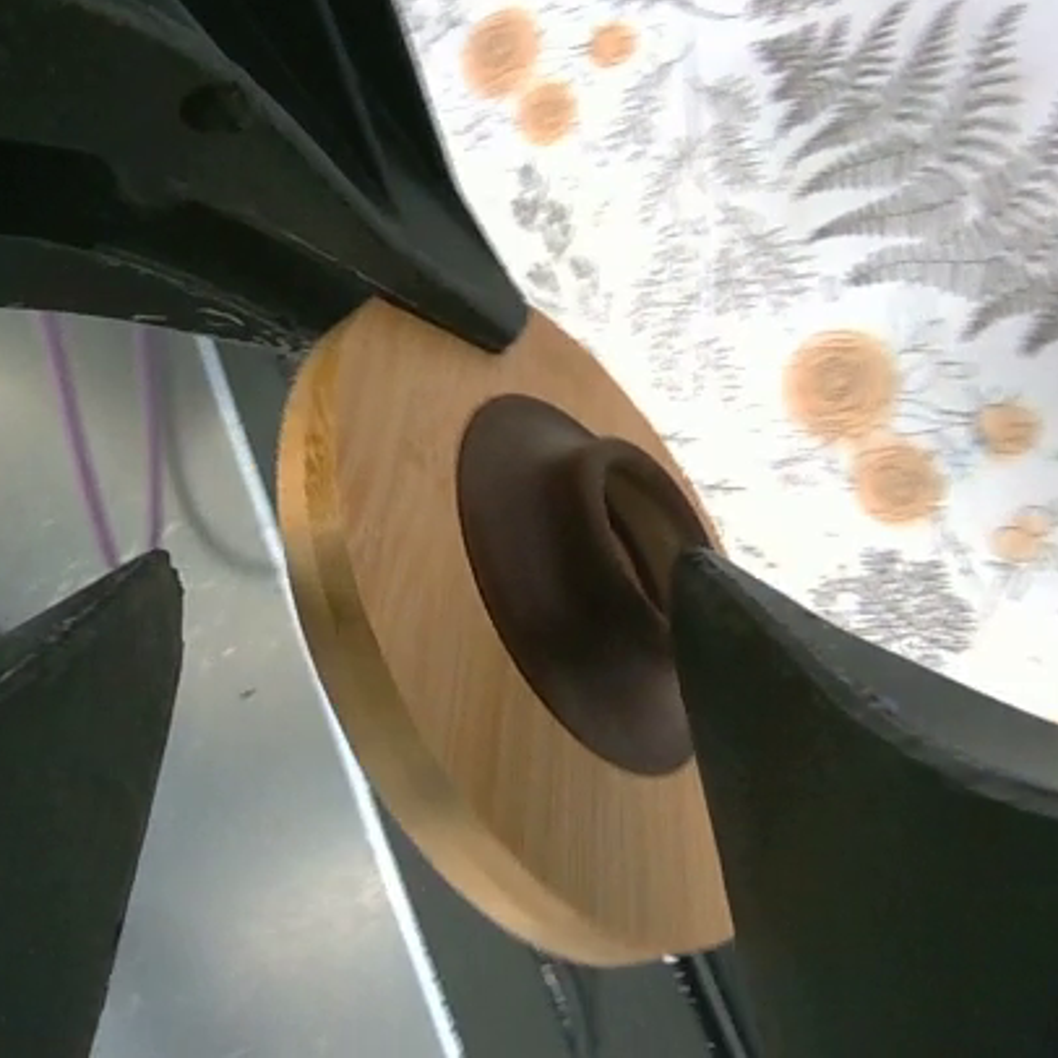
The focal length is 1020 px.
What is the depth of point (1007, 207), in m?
0.34
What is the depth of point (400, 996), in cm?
47.6
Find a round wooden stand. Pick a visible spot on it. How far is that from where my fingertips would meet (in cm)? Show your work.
Where the fingertips would meet: at (420, 576), depth ≈ 14.9 cm
Round wooden stand: at (488, 512), depth ≈ 15.2 cm
Ahead = object depth − fingertip depth = 15.2 − 14.9 = 0.3 cm
Right of the fingertips ≈ 1.0 cm
Down from the fingertips ≈ -0.9 cm
Distance = √(ahead² + right² + down²) = √(0.3² + 1.0² + (-0.9)²) = 1.4 cm
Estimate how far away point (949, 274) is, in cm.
35.5
